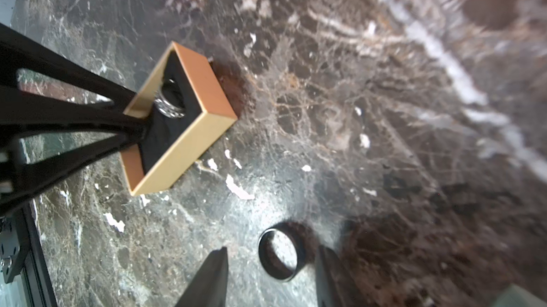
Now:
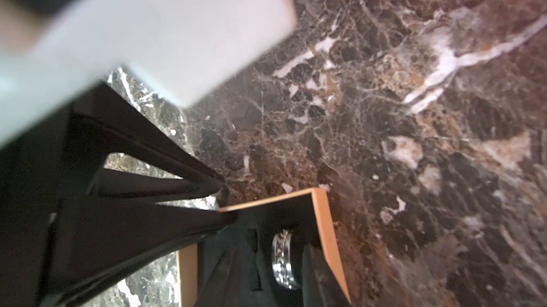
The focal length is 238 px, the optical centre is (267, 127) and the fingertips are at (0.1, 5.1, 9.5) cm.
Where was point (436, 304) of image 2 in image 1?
[286, 88]
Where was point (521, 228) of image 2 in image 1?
[318, 3]
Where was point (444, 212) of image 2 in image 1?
[276, 24]
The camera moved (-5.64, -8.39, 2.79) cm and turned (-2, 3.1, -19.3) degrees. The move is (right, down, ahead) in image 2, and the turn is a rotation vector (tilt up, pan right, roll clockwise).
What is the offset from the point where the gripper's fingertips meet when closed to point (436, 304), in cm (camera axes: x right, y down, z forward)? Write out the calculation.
Match in image 1: (286, 88)
Lens distortion: small
Without the rotation = (286, 88) rotated by (2, -3.1, 19.3) degrees = (287, 86)
Shift in y = 86 − 304 = -218 px
Pixels from centre = 86 − 127 = -41 px
Depth = (focal length × move down − pixels from centre × move ahead) / shift = (238 × (-8.39) − (-41) × 2.79) / (-218) = (-1996.82 − (-114.39)) / (-218) = -1882.43 / (-218) = 8.6 cm
Right of the camera ≈ 6.1 cm
Down from the camera ≈ 6.0 cm
Offset = (right, down, depth) − fingertips = (6.1, 6.0, 8.6) − (0.1, 5.1, 9.5) = (6.0, 0.9, -0.9) cm
Between the fingers? no
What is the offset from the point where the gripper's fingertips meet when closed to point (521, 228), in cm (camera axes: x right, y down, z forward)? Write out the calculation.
Match in image 1: (318, 3)
Lens distortion: small
Without the rotation = (318, 3) rotated by (2, -3.1, 19.3) degrees = (345, 16)
Shift in y = 16 − 228 = -212 px
Pixels from centre = 16 − 127 = -111 px
Depth = (focal length × move down − pixels from centre × move ahead) / shift = (238 × (-8.39) − (-111) × 2.79) / (-212) = (-1996.82 − (-309.69)) / (-212) = -1687.13 / (-212) = 8.0 cm
Right of the camera ≈ 8.6 cm
Down from the camera ≈ 3.2 cm
Offset = (right, down, depth) − fingertips = (8.6, 3.2, 8.0) − (0.1, 5.1, 9.5) = (8.5, -1.9, -1.5) cm
Between the fingers? no
